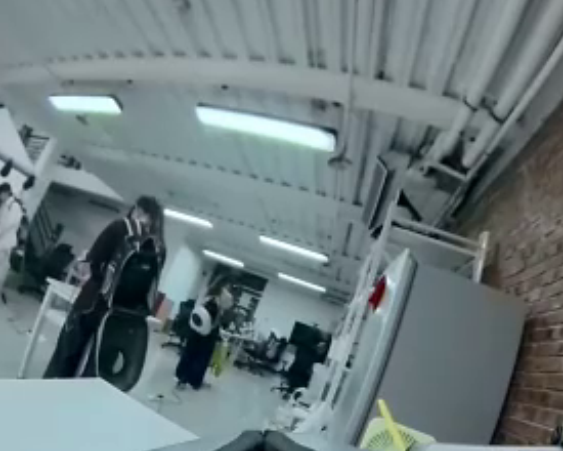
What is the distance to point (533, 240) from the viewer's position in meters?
1.289

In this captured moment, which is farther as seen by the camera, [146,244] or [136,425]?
[146,244]

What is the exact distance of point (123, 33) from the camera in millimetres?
2476

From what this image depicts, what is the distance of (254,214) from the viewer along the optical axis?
4.585m

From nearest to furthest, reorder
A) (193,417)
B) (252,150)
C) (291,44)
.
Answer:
(291,44)
(193,417)
(252,150)

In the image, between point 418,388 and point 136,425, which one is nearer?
point 136,425

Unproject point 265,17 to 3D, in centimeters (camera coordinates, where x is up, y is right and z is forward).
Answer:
(144.7, -9.4, 201.3)

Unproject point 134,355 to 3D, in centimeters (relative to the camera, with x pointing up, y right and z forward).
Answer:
(-70.0, -81.4, 149.3)

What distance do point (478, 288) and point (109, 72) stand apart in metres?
3.452

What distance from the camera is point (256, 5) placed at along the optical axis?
1.939 m

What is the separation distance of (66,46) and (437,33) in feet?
11.272

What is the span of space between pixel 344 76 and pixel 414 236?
4.116ft

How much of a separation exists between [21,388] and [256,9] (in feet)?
7.833

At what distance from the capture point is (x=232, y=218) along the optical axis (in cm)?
475.4

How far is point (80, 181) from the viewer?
4.635 m

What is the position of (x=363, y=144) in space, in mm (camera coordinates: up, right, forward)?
(771, 768, 2918)

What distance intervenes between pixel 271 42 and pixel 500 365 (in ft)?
7.881

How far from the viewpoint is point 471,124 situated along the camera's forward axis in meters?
1.898

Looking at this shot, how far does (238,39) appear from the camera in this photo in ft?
7.451

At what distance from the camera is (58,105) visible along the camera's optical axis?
3.202 meters

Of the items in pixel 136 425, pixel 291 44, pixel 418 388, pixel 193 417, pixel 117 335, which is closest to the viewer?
pixel 136 425

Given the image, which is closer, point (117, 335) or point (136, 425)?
point (136, 425)

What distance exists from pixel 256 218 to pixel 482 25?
3.590m
